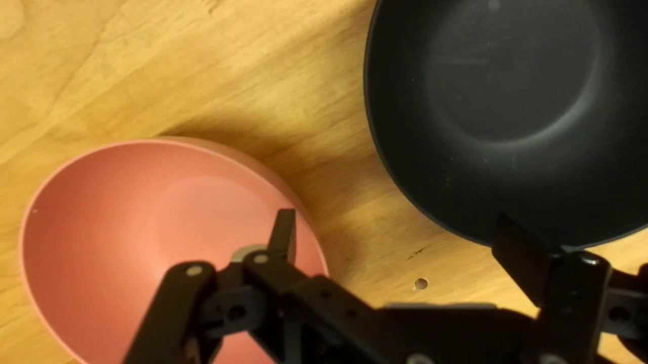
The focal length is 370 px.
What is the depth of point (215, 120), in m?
0.237
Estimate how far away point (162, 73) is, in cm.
22.8
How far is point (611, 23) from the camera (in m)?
0.200
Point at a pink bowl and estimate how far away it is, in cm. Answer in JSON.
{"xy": [126, 217], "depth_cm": 25.5}
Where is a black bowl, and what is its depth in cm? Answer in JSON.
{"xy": [506, 167], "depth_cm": 23.0}
